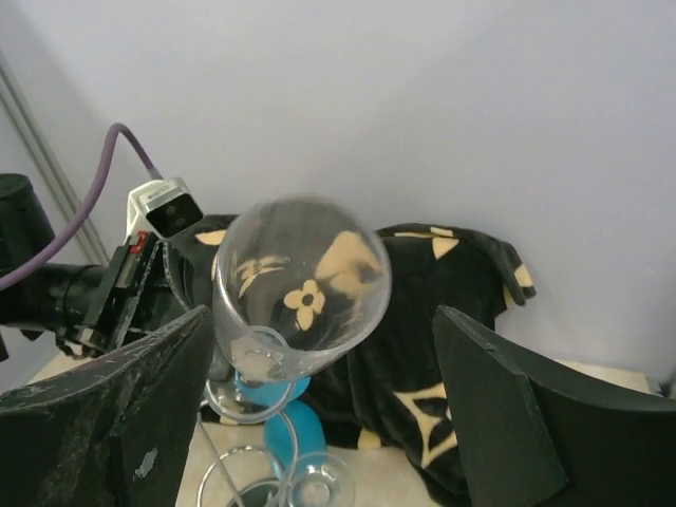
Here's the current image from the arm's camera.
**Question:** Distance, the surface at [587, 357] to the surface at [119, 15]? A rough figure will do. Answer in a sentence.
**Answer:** It's about 0.97 m.

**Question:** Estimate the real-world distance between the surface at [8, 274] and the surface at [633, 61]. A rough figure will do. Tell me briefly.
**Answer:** Roughly 0.65 m in a straight line.

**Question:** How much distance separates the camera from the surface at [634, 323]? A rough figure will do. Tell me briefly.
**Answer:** Around 0.67 m.

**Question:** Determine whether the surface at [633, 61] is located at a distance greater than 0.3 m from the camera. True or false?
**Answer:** true

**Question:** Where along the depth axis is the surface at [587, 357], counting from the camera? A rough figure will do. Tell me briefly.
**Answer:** Roughly 0.74 m.

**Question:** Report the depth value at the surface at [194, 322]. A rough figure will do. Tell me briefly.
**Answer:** Approximately 0.12 m.

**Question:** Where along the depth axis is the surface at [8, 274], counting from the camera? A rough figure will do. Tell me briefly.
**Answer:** Looks like 0.29 m.

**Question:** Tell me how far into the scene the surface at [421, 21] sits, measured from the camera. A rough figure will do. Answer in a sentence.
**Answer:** The camera is 0.52 m from the surface at [421, 21].

